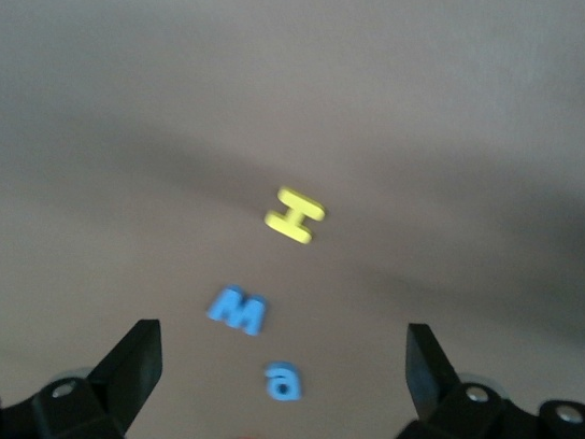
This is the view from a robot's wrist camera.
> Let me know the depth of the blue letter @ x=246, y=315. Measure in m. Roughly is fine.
About 0.32 meters
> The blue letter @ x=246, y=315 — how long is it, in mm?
About 38 millimeters
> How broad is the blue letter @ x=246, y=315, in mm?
About 24 millimeters
